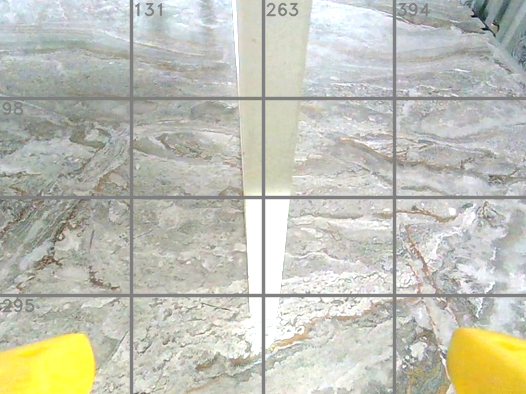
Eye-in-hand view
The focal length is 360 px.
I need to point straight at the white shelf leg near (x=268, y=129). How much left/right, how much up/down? Shift 0.1 cm to the left and 5.5 cm up.
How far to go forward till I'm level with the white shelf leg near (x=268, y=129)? That'd be 0.8 cm.
